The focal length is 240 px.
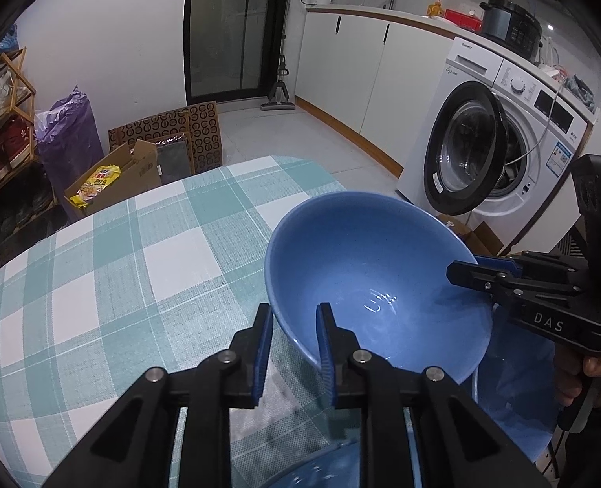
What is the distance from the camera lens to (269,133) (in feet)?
4.524

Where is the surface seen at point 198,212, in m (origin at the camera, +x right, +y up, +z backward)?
(-0.129, 0.040, -0.284)

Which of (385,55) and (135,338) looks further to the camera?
(385,55)

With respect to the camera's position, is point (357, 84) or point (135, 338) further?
point (357, 84)

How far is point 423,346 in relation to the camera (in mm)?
168

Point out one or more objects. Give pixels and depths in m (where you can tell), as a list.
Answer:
- teal-and-white checked cloth (112,270): 0.213 m
- large blue bowl (376,270): 0.222 m
- washing machine (506,144)
- blue plate (516,388)

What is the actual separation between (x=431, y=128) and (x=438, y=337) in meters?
0.972

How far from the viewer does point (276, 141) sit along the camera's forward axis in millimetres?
1320

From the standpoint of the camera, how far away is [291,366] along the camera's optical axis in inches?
7.38

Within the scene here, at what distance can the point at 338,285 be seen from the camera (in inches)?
8.48

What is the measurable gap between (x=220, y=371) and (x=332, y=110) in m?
1.698

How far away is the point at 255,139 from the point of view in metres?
1.308

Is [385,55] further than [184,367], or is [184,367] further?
[385,55]

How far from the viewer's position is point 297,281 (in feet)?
0.592

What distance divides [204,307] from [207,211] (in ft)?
0.426

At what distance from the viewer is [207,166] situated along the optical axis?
101.3 centimetres

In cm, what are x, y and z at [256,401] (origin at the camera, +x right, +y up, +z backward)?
(-1.4, -5.0, -6.5)

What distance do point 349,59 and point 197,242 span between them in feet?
4.803
